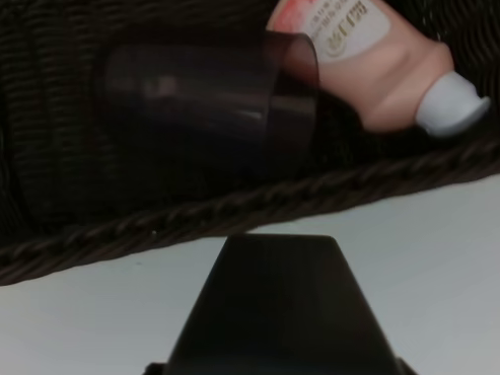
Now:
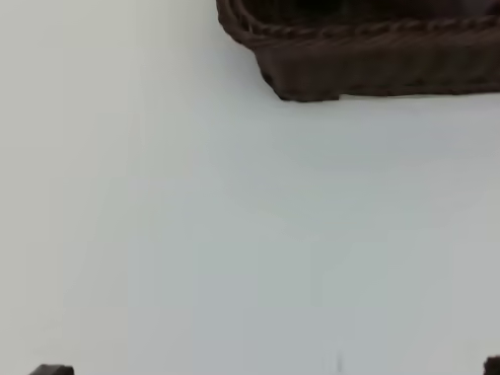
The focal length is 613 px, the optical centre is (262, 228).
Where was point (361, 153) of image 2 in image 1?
[132, 297]
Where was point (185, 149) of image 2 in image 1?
out of view
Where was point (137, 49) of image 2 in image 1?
out of view
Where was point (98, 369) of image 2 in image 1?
out of view
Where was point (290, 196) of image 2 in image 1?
[48, 372]
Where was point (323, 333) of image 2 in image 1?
out of view
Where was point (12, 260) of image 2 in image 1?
out of view
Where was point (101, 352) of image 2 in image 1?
out of view
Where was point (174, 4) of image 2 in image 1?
out of view
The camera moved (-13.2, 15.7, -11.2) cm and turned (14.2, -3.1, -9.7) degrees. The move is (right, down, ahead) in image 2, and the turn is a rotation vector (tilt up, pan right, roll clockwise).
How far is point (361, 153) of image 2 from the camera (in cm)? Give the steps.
Same point in image 1: (132, 297)
Lens distortion: small
With the camera's turn undone = (132, 297) rotated by (-14.2, 3.1, 9.7) degrees = (137, 434)
Shift in y = 434 − 153 = 281 px
Pixels from centre = 434 − 228 = 206 px
Depth = (focal length × move down − pixels from centre × move ahead) / shift = (613 × 15.7 − 206 × (-11.2)) / 281 = (9624.1 − (-2307.2)) / 281 = 11931.3 / 281 = 42.5 cm
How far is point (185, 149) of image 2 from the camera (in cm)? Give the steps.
Same point in image 1: out of view, so can't triangulate
Depth ≈ 42.9 cm
